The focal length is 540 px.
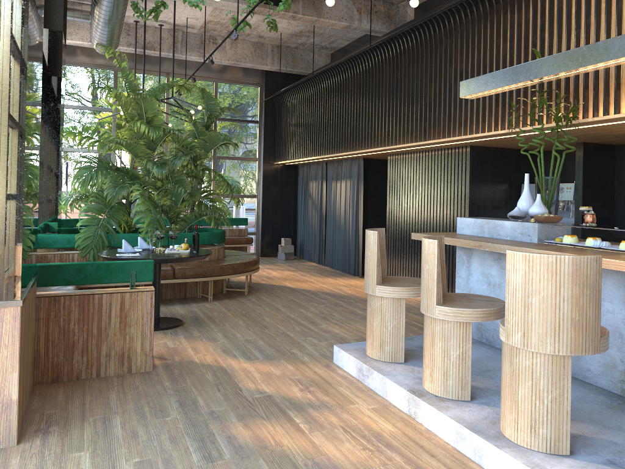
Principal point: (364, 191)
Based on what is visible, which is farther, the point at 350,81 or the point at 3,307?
the point at 350,81

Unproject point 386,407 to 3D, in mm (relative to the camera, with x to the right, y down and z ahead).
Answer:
(149, 1414, 3541)

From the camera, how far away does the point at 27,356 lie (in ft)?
10.9

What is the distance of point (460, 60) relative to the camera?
19.8ft

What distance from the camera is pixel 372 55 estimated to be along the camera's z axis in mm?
7805

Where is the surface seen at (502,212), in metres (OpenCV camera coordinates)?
(1.76, 0.28, 6.89)

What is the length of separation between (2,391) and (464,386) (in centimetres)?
257

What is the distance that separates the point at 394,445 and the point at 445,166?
4521 millimetres

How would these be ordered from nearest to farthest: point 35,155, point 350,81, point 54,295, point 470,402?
point 470,402 → point 35,155 → point 54,295 → point 350,81

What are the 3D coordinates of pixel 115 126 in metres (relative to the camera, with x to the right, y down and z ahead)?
(-4.86, -1.27, 10.56)

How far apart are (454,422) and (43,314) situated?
292 centimetres

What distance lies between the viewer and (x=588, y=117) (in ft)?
14.9

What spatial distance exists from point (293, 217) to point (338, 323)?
21.0 feet

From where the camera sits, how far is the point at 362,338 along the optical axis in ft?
17.2

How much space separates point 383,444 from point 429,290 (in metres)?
0.92

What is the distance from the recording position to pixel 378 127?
774cm

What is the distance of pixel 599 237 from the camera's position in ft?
11.9

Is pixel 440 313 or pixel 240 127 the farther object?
pixel 240 127

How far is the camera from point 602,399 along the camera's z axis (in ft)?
11.1

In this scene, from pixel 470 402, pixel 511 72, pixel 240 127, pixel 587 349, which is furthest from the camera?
pixel 240 127

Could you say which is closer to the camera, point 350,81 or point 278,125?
point 350,81

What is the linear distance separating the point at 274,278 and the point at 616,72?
6.22 metres

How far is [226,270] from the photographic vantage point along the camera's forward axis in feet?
22.6
